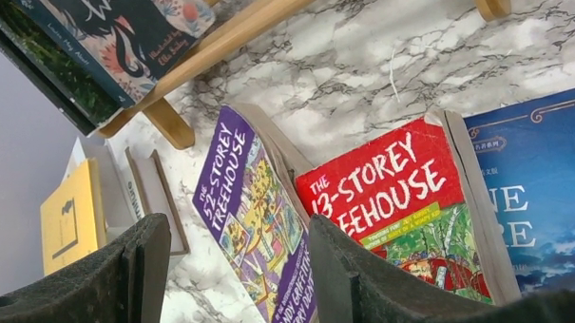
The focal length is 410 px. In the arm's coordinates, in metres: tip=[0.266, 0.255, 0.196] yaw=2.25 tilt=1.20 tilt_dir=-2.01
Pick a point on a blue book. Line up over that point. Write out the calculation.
Blue book: at (562, 144)
Where the gripper would land: (420, 221)
Offset right in the image ≈ 0.067 m
Offset up in the image ≈ 0.036 m
Image right, in the arm's axes = (cos(yaw), sin(yaw)) = (cos(2.25), sin(2.25)) = (-0.628, 0.778)
Image up, in the arm's axes = (-sin(yaw), cos(yaw)) = (-0.778, -0.628)
Move = offset right * image right + offset up * image up = 0.067 * (-0.628, 0.778) + 0.036 * (-0.778, -0.628) = (-0.070, 0.030) m
Goal = tip + move = (0.266, 0.255) + (-0.070, 0.030) = (0.196, 0.285) m
Distance to move = sqrt((-0.070)^2 + 0.030^2) = 0.076 m
Already lined up (within 0.02 m)? 0.076 >= 0.02, so no
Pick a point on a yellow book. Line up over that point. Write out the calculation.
Yellow book: at (72, 212)
Where the gripper would land: (420, 221)
Offset right in the image ≈ -0.436 m
Offset up in the image ≈ 0.015 m
Image right, in the arm's axes = (cos(yaw), sin(yaw)) = (cos(2.25), sin(2.25)) = (-0.628, 0.778)
Image up, in the arm's axes = (-sin(yaw), cos(yaw)) = (-0.778, -0.628)
Move = offset right * image right + offset up * image up = -0.436 * (-0.628, 0.778) + 0.015 * (-0.778, -0.628) = (0.262, -0.349) m
Goal = tip + move = (0.266, 0.255) + (0.262, -0.349) = (0.528, -0.094) m
Distance to move = sqrt(0.262^2 + (-0.349)^2) = 0.436 m
Already lined up (within 0.02 m)? 0.436 >= 0.02, so no
